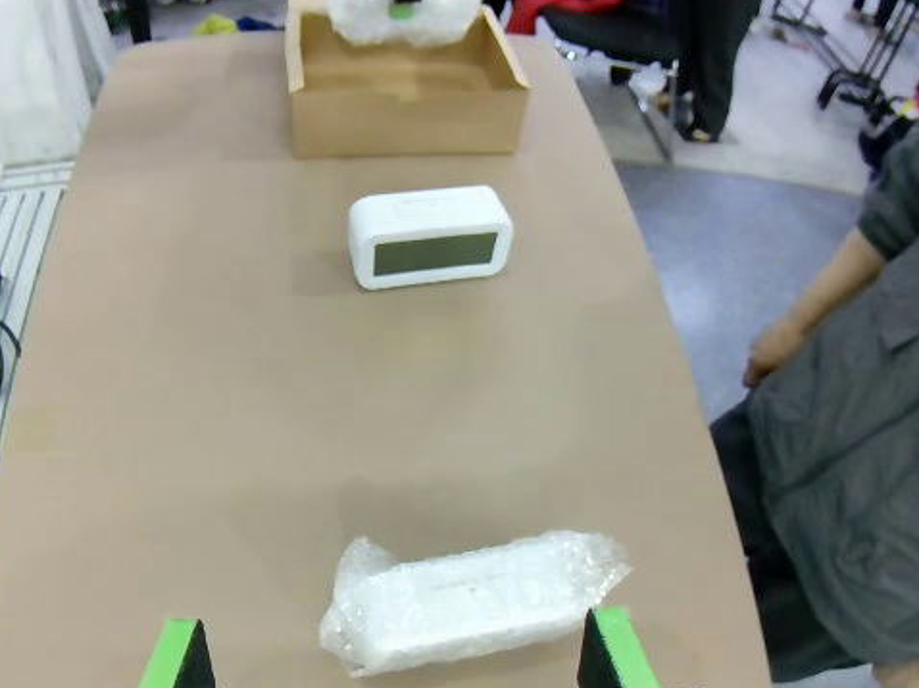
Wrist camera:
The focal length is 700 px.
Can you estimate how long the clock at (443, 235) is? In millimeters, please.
138 mm

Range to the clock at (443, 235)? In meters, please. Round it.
0.57 m

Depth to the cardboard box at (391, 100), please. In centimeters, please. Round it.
64 cm

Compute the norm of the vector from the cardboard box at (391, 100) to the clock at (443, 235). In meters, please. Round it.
0.18 m

